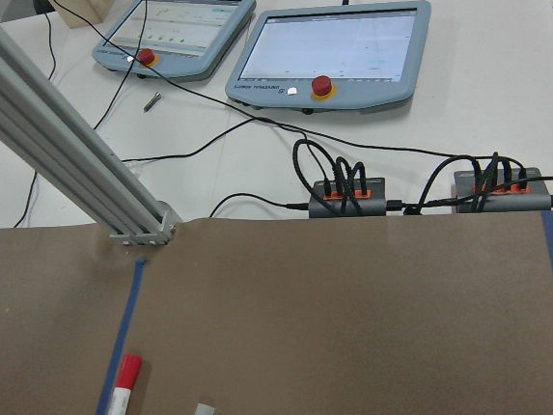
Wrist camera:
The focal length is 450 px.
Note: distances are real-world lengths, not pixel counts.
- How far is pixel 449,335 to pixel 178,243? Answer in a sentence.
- Taking depth into account, pixel 449,335 and pixel 178,243 are 28.6 centimetres apart.
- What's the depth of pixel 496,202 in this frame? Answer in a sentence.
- Looking through the camera, pixel 496,202 is about 49.7 centimetres away.
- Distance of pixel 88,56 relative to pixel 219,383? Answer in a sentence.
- The distance separating pixel 219,383 and pixel 88,56 is roughly 81.8 centimetres.
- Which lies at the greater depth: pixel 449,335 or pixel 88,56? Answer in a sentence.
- Between pixel 449,335 and pixel 88,56, the one lying at greater depth is pixel 88,56.
